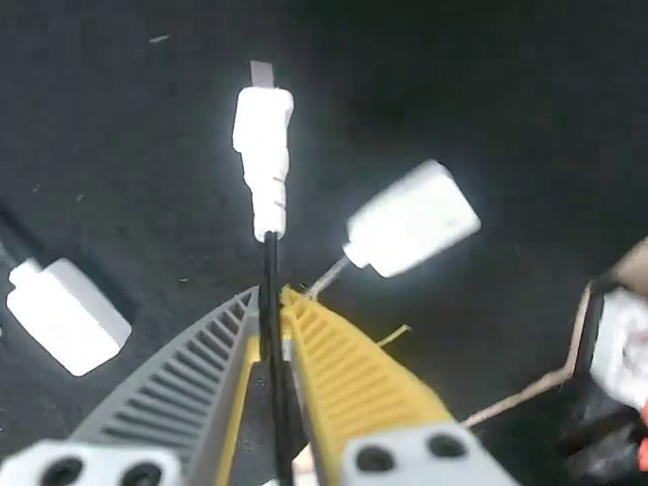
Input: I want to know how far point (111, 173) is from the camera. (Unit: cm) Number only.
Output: 21.1
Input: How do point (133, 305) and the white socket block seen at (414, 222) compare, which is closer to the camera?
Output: white socket block seen at (414, 222)
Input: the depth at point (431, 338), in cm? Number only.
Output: 24.7
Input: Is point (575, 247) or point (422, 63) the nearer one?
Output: point (422, 63)
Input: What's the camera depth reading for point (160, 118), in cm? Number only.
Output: 20.2
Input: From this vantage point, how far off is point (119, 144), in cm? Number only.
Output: 20.6
